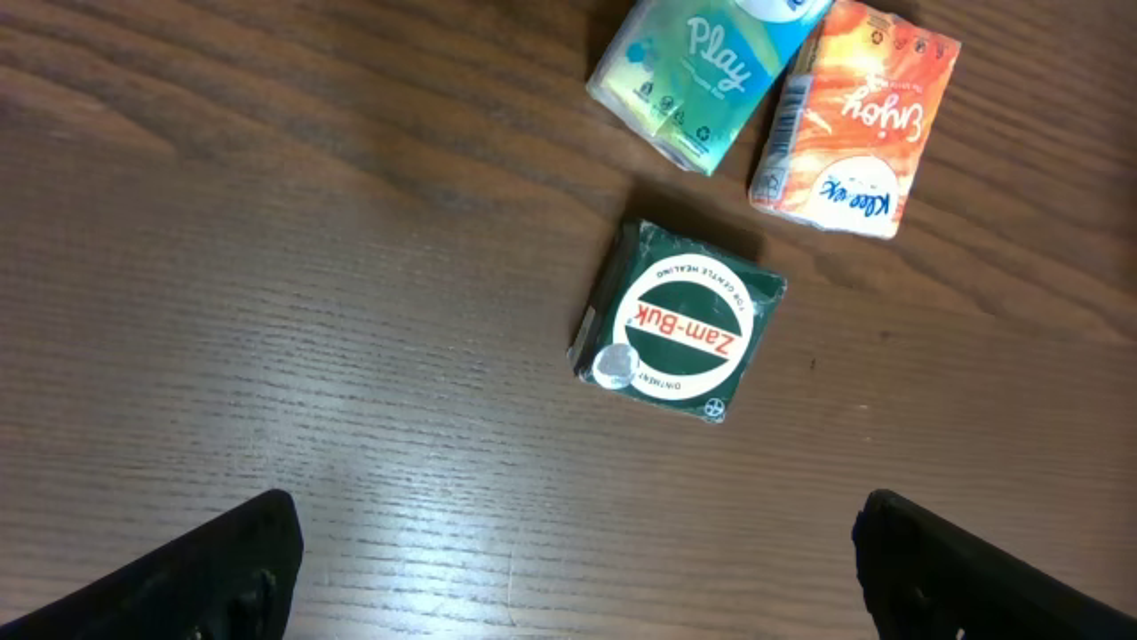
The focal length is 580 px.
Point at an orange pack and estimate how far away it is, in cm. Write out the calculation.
Location: (866, 82)
Edges: (781, 97), (922, 145)
Apparent size = √((922 - 781)² + (145 - 97)²) = 149 px
Real size ≈ 5.5 cm
Depth = focal length × real size / apparent size = 580 × 5.5 / 149 = 21.4 cm
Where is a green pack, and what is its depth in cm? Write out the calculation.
Location: (684, 301)
Edges: (644, 401), (706, 246)
Apparent size = √((706 - 644)² + (401 - 246)²) = 167 px
Real size ≈ 6.1 cm
Depth = focal length × real size / apparent size = 580 × 6.1 / 167 = 21.2 cm
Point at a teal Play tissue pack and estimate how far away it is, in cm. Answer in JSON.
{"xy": [700, 52], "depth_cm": 18.1}
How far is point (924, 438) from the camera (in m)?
0.284
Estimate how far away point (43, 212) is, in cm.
17.8
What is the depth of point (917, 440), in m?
0.283
